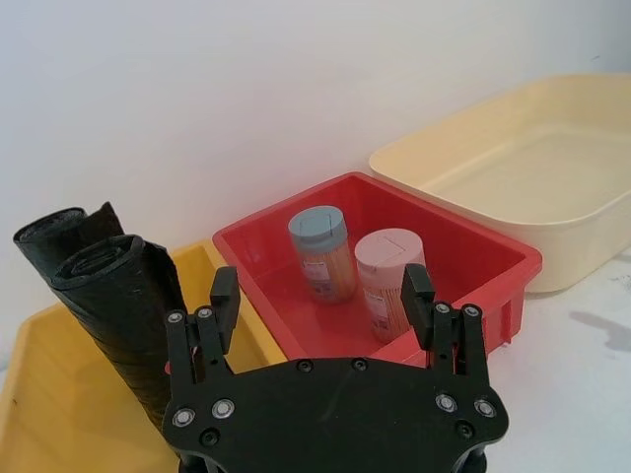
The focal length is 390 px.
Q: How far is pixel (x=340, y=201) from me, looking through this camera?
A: It's roughly 0.438 m from the lens.
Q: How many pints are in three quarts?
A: Six pints
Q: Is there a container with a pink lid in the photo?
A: Yes, one of the small containers has a pink lid.
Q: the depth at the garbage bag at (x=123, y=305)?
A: Estimated at 0.191 m.
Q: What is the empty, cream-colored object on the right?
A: A plastic tub
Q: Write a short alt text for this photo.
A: A robot gripper faces colorful plastic bins holding black rolls and small lidded containers.
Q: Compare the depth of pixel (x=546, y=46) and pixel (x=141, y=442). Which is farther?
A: Pixel (x=546, y=46) is farther.
